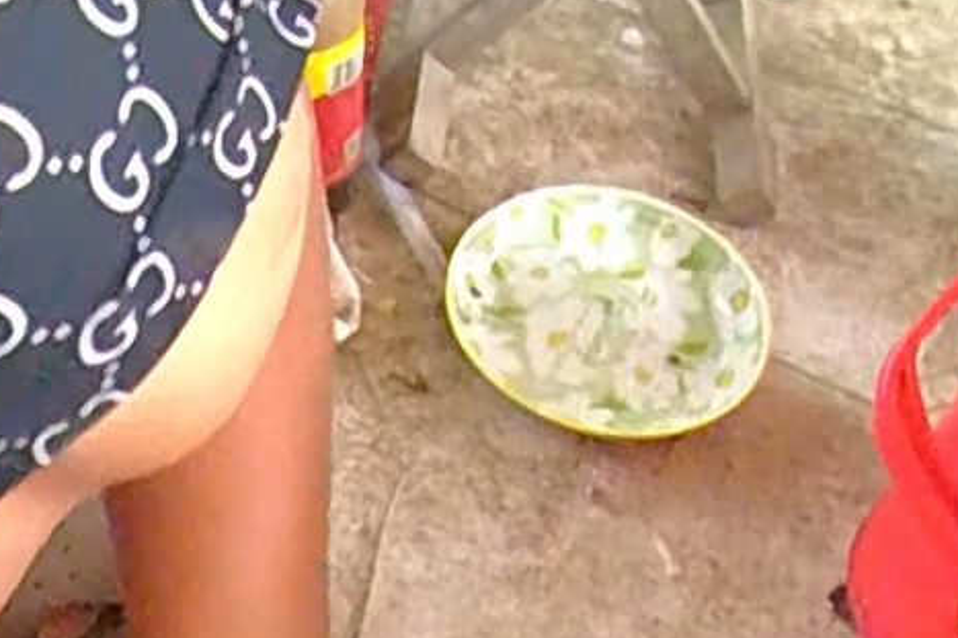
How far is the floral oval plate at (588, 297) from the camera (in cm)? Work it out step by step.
Endpoints: (444, 311), (771, 311)
Real size ≈ 18.6 cm
Size in the image = 771 - 444 = 327 px
Focal length ≈ 1210 px
Depth = focal length × real size / size in the image = 1210 × 18.6 / 327 = 68.8 cm
